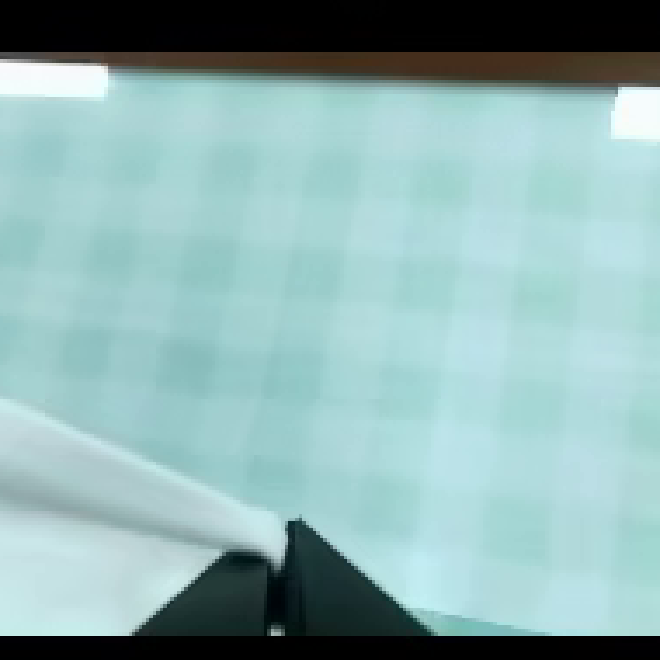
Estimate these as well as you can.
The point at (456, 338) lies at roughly 555 mm from the camera.
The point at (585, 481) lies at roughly 514 mm from the camera.
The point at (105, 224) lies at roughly 607 mm from the camera.
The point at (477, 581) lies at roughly 501 mm from the camera.
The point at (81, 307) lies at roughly 592 mm from the camera.
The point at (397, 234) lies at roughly 582 mm from the camera.
